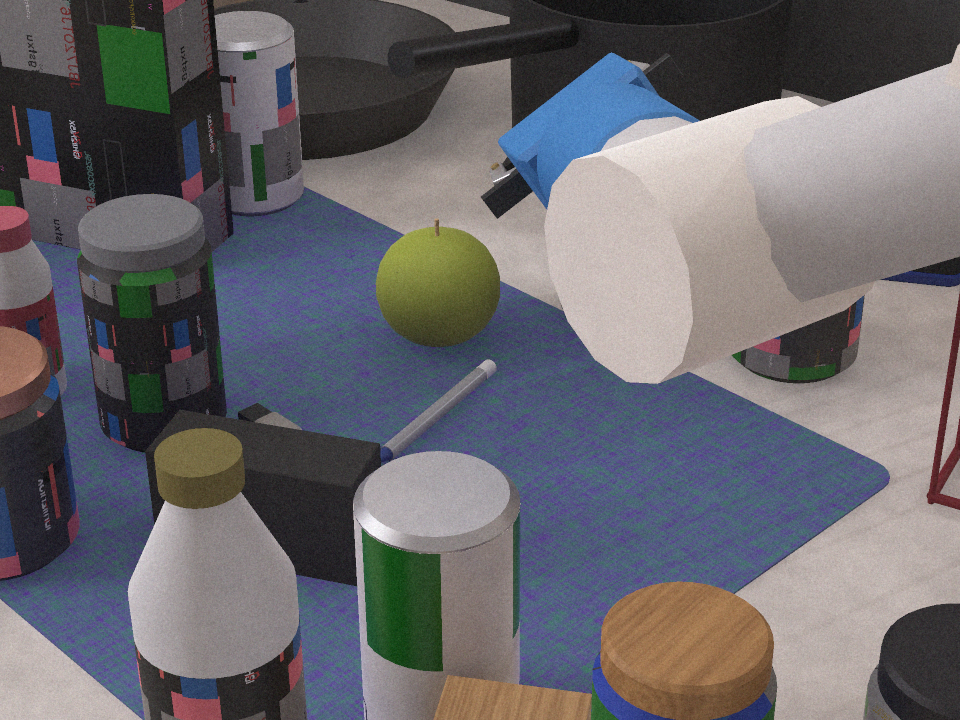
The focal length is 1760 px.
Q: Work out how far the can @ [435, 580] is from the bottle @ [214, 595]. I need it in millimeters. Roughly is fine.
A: 101
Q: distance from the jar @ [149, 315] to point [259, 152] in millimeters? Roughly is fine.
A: 287
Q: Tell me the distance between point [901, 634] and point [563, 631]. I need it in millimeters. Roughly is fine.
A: 251
